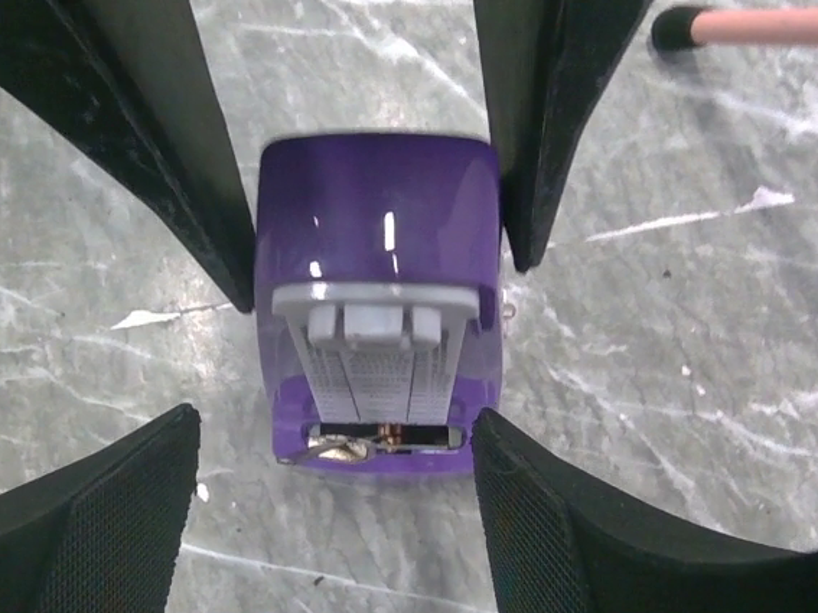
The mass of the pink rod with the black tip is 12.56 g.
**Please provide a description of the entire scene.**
A purple device with a light grey marked plate, which appears to be a metronome, stands on a grey, white-veined surface. Black gripper parts extend into view from the top and bottom edges. A pink rod with a black tip is partly visible in the upper right corner.

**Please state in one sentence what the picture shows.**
The picture shows a glossy purple metronome with a grey scale plate, positioned between the black fingers of a gripper.

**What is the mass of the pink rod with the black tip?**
The mass of the pink rod with the black tip is 12.56 g.

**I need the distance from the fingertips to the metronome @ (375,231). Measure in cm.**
The metronome @ (375,231) is 6.5 cm away.

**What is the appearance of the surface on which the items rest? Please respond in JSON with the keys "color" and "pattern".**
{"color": "grey", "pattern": "marble-like with white veins"}

